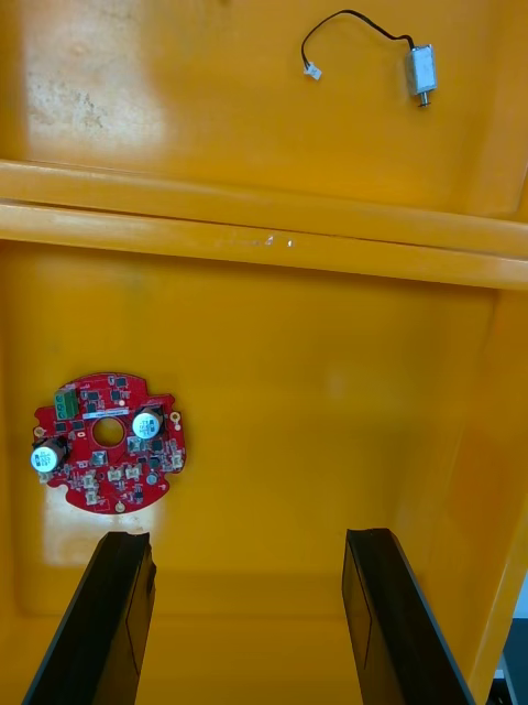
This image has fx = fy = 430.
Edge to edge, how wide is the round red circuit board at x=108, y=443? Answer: 85 mm
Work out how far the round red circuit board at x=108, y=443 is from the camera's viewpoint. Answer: 270 mm
